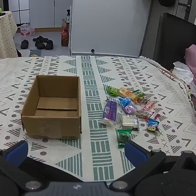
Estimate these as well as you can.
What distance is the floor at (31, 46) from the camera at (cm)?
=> 190.8
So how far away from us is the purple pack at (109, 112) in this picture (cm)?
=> 47.1
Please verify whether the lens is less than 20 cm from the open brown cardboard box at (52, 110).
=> no
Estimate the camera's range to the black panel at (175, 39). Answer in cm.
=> 82.3
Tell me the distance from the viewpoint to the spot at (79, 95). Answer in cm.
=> 40.7
